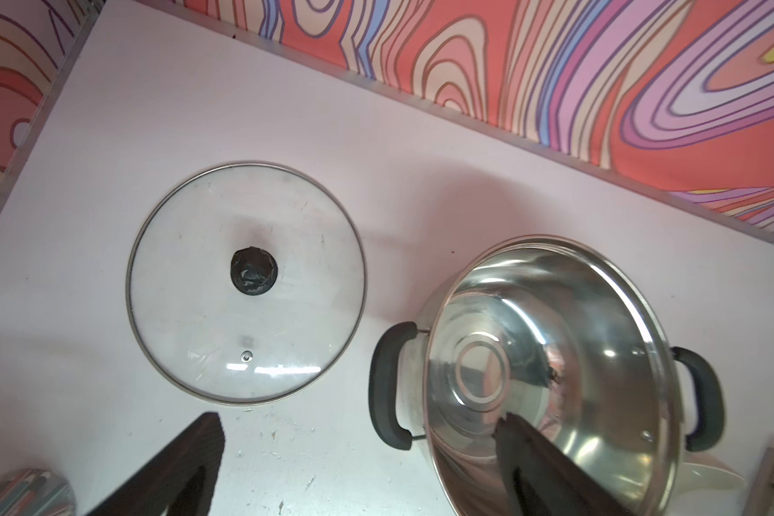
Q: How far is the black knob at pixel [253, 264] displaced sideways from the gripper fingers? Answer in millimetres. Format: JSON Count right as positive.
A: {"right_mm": -101}
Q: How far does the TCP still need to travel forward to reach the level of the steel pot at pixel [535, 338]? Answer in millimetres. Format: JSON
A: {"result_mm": 241}
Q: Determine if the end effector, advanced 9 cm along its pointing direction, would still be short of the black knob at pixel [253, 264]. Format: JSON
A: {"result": true}
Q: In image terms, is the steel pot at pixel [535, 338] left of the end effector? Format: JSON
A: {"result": false}
